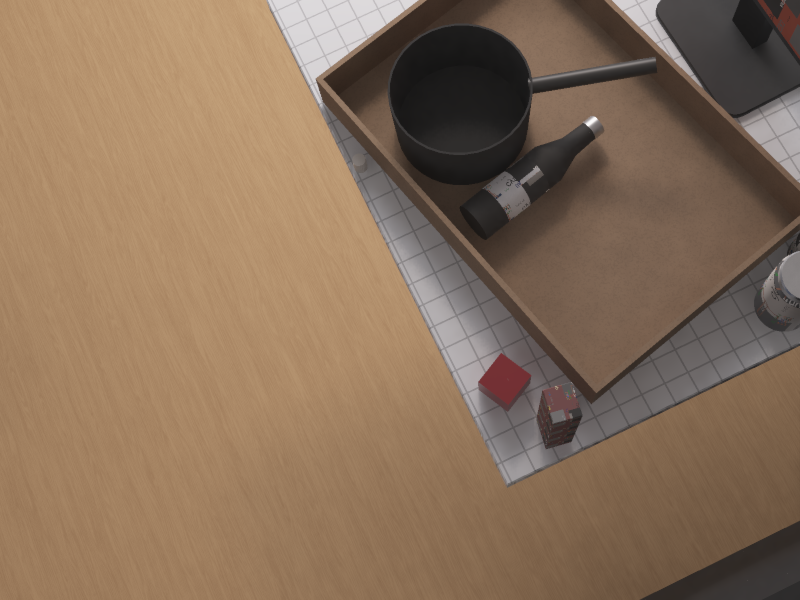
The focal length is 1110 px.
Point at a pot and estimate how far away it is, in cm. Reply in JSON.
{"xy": [474, 100], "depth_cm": 164.6}
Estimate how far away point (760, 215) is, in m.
1.566
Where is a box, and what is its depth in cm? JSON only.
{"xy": [558, 415], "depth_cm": 131.6}
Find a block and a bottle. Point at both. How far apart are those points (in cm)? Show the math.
Block: pixel (504, 382), depth ≈ 147.9 cm
Bottle: pixel (526, 180), depth ≈ 154.5 cm
Offset in the image plane ≈ 27.8 cm
Depth offset = 154.5 - 147.9 = 6.6 cm
Straight-line distance = sqrt(offset in the image plane^2 + depth offset^2) = sqrt(27.8^2 + 6.6^2) = 28.6 cm
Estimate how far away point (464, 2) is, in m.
1.698
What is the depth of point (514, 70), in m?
1.598
